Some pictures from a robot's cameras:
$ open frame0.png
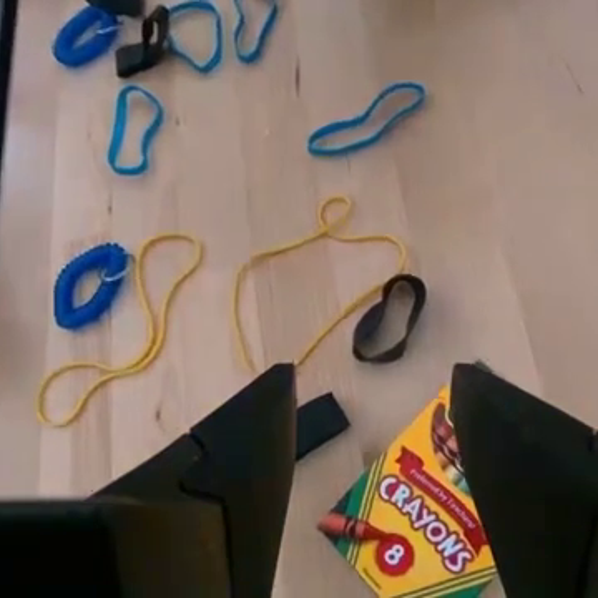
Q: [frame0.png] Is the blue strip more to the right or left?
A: right
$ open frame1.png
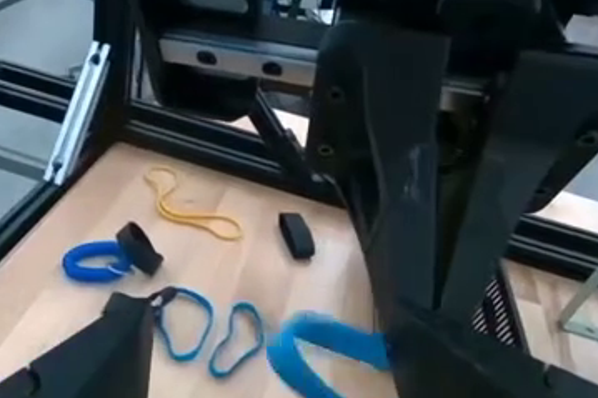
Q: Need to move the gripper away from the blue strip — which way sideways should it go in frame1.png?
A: right
